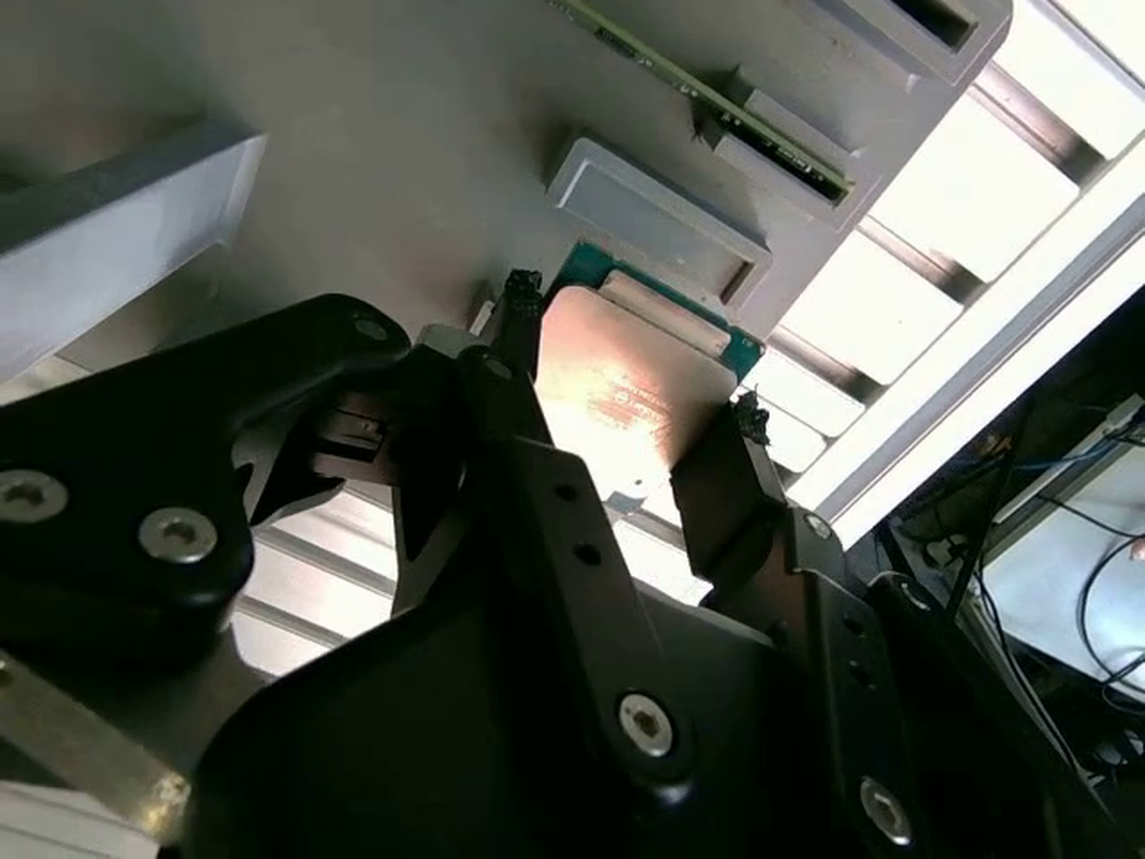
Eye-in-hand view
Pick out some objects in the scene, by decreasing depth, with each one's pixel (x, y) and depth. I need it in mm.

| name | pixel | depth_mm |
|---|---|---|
| green RAM stick | [771, 144] | 153 |
| gray metal bracket | [77, 247] | 121 |

